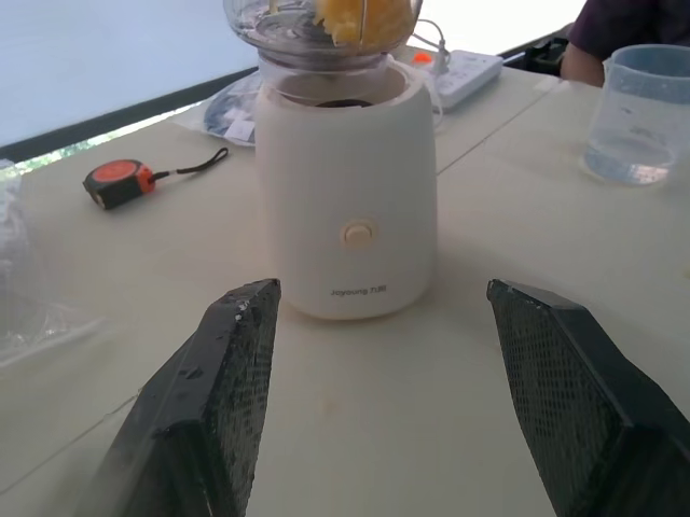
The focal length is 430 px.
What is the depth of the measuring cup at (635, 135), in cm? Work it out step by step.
Physical size ≈ 13.3 cm
Opposite edges: (635, 45), (635, 185)
Apparent size = 185 - 45 = 140 px
Depth = focal length · physical size / apparent size = 430 · 13.3 / 140 = 40.9 cm
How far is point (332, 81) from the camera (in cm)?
23.1
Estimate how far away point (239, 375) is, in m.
0.069
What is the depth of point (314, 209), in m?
0.266
